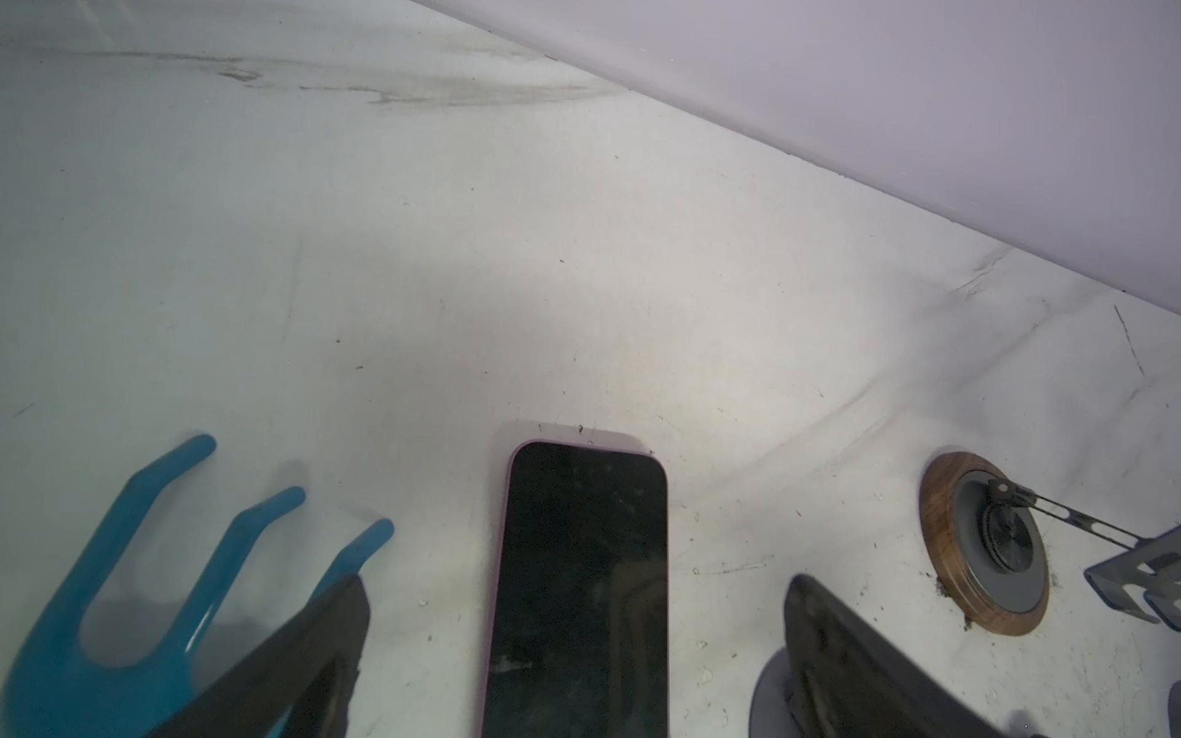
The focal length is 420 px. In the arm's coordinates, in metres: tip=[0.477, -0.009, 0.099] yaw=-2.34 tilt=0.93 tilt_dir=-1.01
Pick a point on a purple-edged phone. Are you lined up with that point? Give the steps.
Purple-edged phone: pixel (580, 621)
Where the gripper would land if it went straight down: (525, 583)
Gap right in the picture ≈ 0.022 m
Gap up in the picture ≈ -0.012 m
Picture right, in the arm's axes = (cos(yaw), sin(yaw)) = (cos(-2.34), sin(-2.34)) = (-0.696, -0.718)
Picture up, in the arm's axes = (-sin(yaw), cos(yaw)) = (0.718, -0.696)
Move = gap right * picture right + gap up * picture up = 0.022 * (-0.696, -0.718) + (-0.012) * (0.718, -0.696) = (-0.024, -0.007) m
Target = tip + move = (0.477, -0.009) + (-0.024, -0.007) = (0.453, -0.016) m
Length of the move = sqrt((-0.024)^2 + (-0.007)^2) = 0.025 m
Lined up (within 0.02 m)? 0.025 >= 0.02, so no
